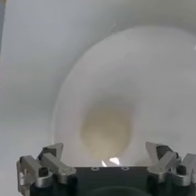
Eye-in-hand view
Q1. Is the baozi seen at column 106, row 131 more than 120mm in width? True or false?
A1. false

Q2. The baozi seen at column 106, row 131 is how far from the camera, in millimetres?
A2. 327mm

